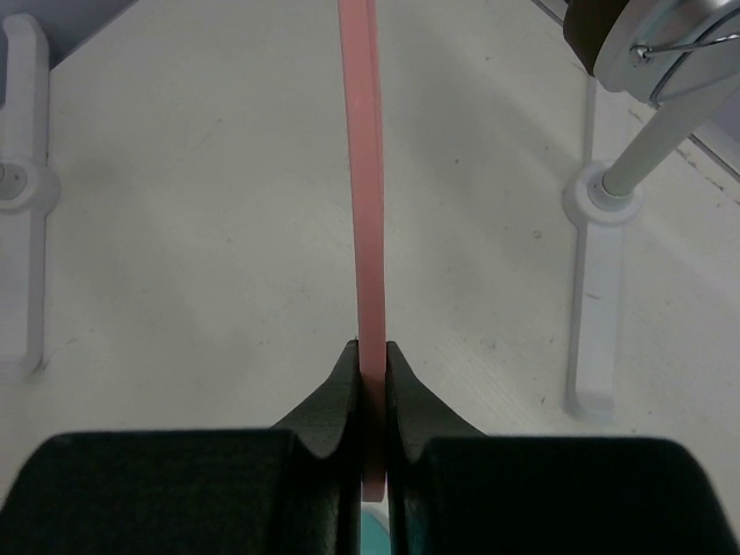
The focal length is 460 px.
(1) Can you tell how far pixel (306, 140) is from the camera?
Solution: From the viewpoint of this photo, pixel (306, 140) is 0.438 m away.
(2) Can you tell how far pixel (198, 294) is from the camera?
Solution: From the viewpoint of this photo, pixel (198, 294) is 0.421 m away.
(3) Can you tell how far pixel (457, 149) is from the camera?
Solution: From the viewpoint of this photo, pixel (457, 149) is 0.422 m away.
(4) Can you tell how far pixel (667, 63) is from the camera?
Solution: From the viewpoint of this photo, pixel (667, 63) is 0.152 m away.
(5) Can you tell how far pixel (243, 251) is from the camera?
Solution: From the viewpoint of this photo, pixel (243, 251) is 0.424 m away.
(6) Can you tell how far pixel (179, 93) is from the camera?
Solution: From the viewpoint of this photo, pixel (179, 93) is 0.461 m away.
